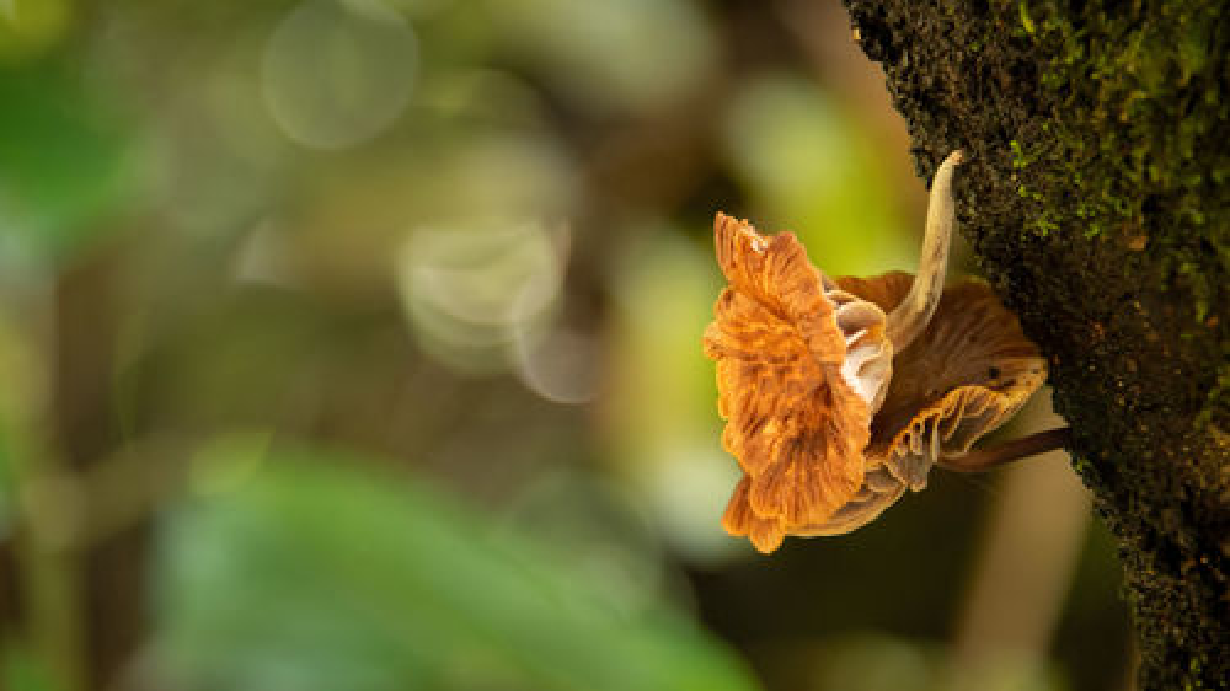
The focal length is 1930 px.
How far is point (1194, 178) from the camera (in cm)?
16.3
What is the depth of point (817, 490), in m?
0.186
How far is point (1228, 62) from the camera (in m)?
0.160
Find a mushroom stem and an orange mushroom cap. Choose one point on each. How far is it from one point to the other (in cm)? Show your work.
Mushroom stem: at (928, 261), depth ≈ 19.0 cm
Orange mushroom cap: at (790, 382), depth ≈ 19.1 cm
Difference across the image ≈ 1.8 cm
Depth difference = 19.1 − 19.0 = 0.1 cm
Straight-line distance = √(difference across the image² + depth difference²) = √(1.8² + 0.1²) = 1.8 cm
